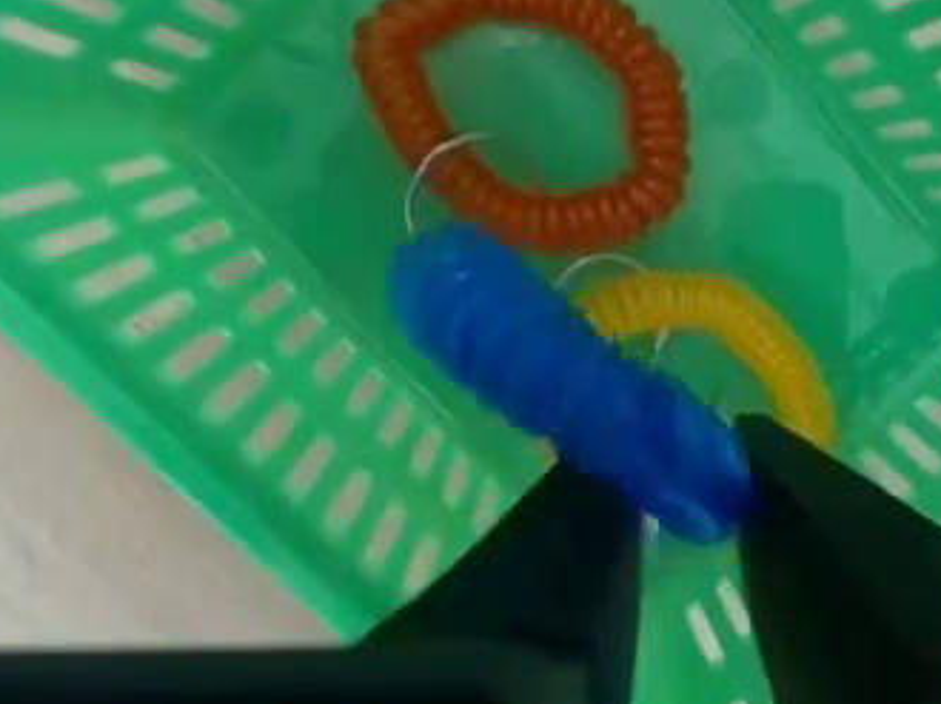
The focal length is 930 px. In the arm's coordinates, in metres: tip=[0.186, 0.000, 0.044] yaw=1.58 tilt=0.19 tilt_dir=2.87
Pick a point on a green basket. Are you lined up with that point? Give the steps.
Green basket: at (47, 218)
Going straight down, the gripper lands at: (654, 351)
Error right in the image: about -0.080 m
Error up in the image: about 0.027 m
Image right, in the arm's axes = (cos(yaw), sin(yaw)) = (cos(1.58), sin(1.58)) = (-0.009, 1.000)
Image up, in the arm's axes = (-sin(yaw), cos(yaw)) = (-1.000, -0.009)
Move = error right * image right + error up * image up = -0.080 * (-0.009, 1.000) + 0.027 * (-1.000, -0.009) = (-0.026, -0.080) m
Target = tip + move = (0.186, 0.000) + (-0.026, -0.080) = (0.160, -0.080) m
Distance to move = sqrt((-0.026)^2 + (-0.080)^2) = 0.084 m
Lined up (within 0.02 m)? 0.084 >= 0.02, so no
